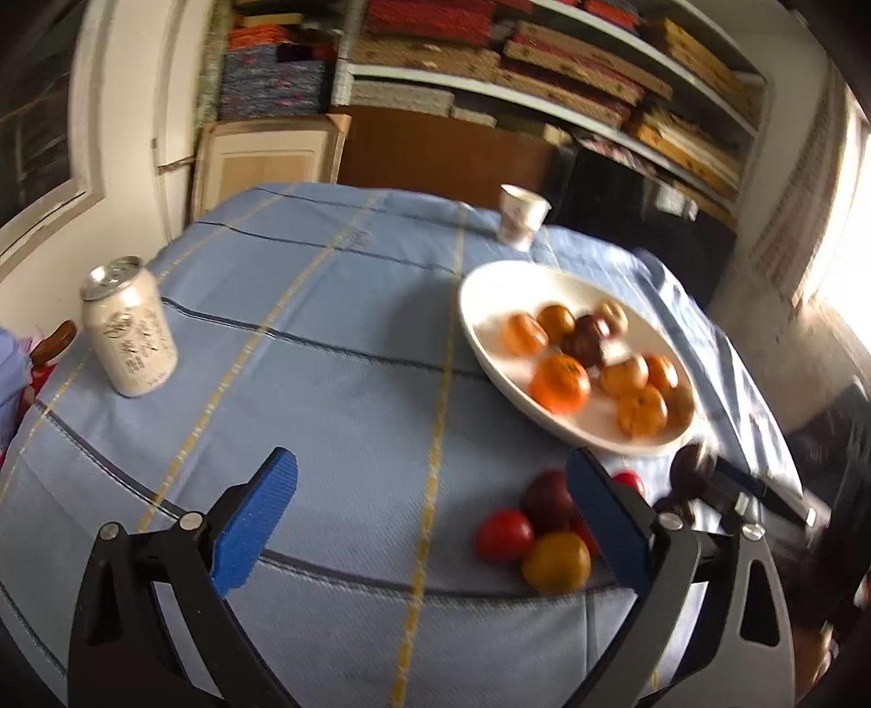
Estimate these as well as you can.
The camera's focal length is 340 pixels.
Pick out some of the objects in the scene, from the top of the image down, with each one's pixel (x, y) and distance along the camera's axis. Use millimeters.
folded fabric stack: [576, 91], 902 mm
folded fabric stack: [385, 94], 981 mm
white paper cup: [523, 212], 445 mm
white oval plate: [494, 291], 326 mm
red tomato: [629, 477], 188 mm
red tomato: [578, 527], 161 mm
red tomato: [507, 535], 151 mm
yellow fruit: [559, 562], 138 mm

